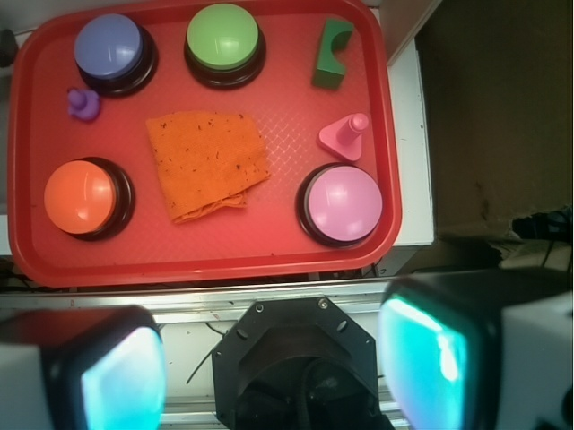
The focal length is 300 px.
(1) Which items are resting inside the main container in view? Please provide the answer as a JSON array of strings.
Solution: ["blue button", "green button", "orange button", "pink button", "orange cloth", "green arch-shaped block", "pink cone-shaped piece", "small purple piece"]
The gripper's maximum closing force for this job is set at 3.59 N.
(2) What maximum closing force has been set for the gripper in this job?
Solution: The maximum closing force is set at 3.59 N.
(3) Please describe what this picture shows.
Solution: The picture shows a red tray holding four coloured domed buttons, a folded orange cloth and a few small green, pink and purple pieces, with parts of a gripper visible along the bottom edge.
(4) How far away does the cloth at <207, 163> sit from the point where this was shot in millimetres? Return JSON.
Solution: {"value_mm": 294}
(5) The orange button at <83, 198> vs the point at <318, 22>: is the first one farther from the camera? Return JSON.
Solution: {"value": false}
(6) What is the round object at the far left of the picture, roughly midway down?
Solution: It is an orange domed push button on a black base.
(7) Which is closer: the point at <311, 128>, the point at <56, 208>? Return JSON.
Solution: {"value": "point at <56, 208>"}
